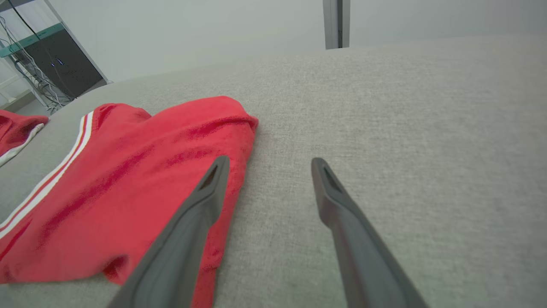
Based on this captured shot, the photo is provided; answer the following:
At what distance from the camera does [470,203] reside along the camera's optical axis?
11.2cm

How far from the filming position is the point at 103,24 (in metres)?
0.711

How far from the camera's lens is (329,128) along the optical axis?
0.176m

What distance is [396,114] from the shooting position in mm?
171

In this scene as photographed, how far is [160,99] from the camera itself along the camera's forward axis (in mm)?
308

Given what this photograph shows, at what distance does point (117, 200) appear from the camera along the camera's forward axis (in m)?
0.144

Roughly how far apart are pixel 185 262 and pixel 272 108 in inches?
6.89

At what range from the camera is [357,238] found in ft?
0.221

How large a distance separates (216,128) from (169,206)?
0.062m

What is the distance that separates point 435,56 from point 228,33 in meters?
0.562

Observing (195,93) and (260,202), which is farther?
(195,93)

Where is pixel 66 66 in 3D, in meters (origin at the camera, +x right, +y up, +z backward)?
(-1.425, 0.587, -1.382)

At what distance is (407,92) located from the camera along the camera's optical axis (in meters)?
0.189

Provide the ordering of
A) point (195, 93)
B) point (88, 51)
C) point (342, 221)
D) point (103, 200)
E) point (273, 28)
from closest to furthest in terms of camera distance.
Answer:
point (342, 221) → point (103, 200) → point (195, 93) → point (273, 28) → point (88, 51)

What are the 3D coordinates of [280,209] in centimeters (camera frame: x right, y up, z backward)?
(0.5, -3.7, -13.4)

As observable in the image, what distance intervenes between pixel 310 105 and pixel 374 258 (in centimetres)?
16.4

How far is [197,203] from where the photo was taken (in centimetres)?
7.8

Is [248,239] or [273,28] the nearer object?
[248,239]

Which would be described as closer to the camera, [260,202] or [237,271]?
[237,271]

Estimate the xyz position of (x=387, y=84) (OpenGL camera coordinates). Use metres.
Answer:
(0.113, 0.066, -0.204)

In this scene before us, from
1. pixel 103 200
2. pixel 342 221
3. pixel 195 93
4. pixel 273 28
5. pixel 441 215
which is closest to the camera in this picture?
pixel 342 221

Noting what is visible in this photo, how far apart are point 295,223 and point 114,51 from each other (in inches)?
39.77

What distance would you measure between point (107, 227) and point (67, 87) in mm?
1899
